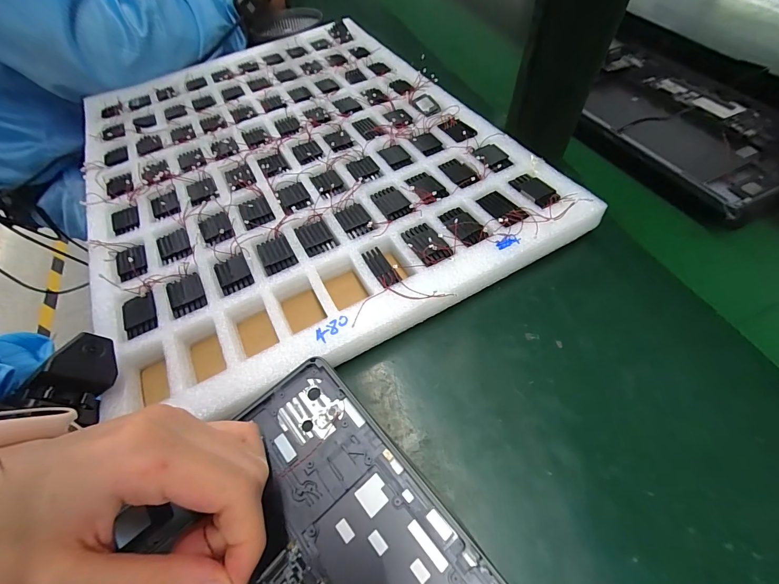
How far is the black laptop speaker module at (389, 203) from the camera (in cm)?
29.5
